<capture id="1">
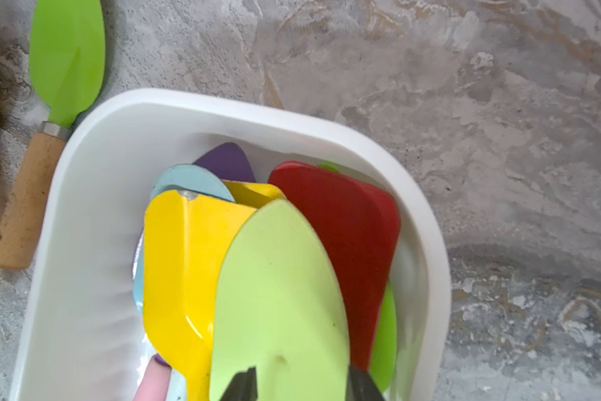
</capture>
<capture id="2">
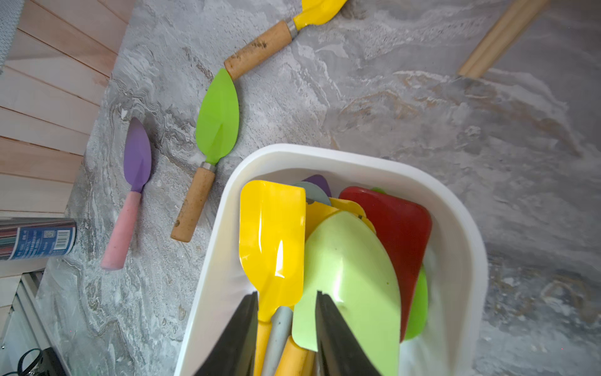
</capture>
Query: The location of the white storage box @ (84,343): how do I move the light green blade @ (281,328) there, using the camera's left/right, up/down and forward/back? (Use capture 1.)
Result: left: 9.9 cm; down: 2.2 cm; forward: 4.0 cm
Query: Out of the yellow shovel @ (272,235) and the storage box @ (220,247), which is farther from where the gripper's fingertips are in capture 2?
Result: the storage box
